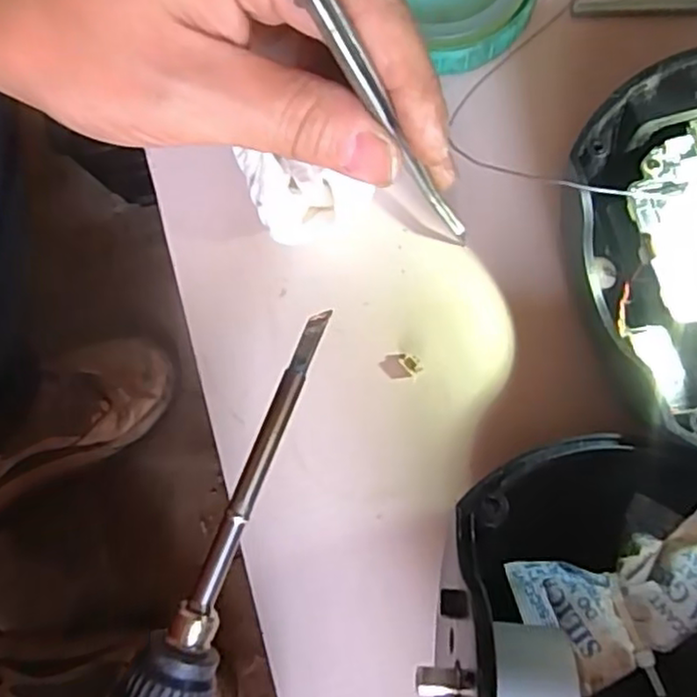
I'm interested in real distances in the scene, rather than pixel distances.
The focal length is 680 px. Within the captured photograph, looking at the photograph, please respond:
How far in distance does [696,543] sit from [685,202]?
87 mm

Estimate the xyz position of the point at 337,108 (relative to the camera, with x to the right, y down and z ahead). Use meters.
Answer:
(-0.003, -0.064, 0.174)

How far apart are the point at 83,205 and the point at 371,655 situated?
64.6 centimetres

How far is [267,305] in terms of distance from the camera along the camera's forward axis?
0.216m

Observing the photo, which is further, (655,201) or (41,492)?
(41,492)

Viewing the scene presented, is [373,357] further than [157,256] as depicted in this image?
No

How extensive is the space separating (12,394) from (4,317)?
73 mm

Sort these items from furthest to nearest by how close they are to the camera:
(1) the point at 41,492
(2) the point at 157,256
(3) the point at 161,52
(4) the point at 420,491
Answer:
(2) the point at 157,256 > (1) the point at 41,492 > (4) the point at 420,491 > (3) the point at 161,52

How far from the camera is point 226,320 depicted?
217 millimetres

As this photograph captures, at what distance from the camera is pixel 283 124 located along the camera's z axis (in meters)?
0.173

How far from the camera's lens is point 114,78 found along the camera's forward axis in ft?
0.535

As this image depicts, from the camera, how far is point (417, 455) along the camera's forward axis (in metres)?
0.205

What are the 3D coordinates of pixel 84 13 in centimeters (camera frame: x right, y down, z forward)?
(-6.2, -8.0, 15.6)

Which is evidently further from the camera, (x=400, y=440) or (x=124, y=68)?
(x=400, y=440)

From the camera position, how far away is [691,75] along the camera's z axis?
170mm

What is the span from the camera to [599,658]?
0.160 m

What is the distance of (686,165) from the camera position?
17.8cm

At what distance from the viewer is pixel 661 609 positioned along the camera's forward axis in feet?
0.516

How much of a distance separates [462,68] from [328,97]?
0.222 ft

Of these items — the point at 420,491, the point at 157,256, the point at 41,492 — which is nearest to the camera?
the point at 420,491

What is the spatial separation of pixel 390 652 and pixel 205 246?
135 millimetres

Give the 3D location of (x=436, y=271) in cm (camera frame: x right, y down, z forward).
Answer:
(2.8, -2.5, 21.2)

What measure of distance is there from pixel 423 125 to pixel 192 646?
5.24 inches
